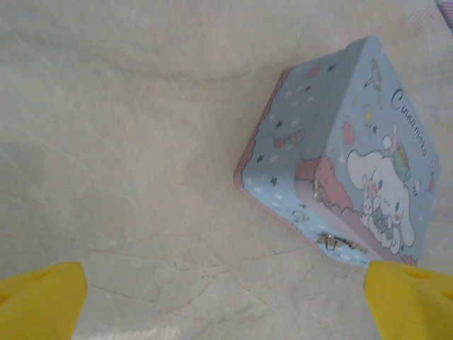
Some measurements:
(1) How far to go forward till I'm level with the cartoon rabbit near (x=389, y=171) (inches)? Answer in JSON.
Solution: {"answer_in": 4.6}
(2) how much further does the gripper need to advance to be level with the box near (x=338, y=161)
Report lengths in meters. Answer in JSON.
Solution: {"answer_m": 0.083}
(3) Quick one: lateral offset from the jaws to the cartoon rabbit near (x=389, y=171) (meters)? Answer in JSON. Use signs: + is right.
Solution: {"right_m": 0.125}
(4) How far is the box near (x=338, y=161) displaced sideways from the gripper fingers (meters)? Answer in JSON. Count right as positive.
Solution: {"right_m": 0.069}
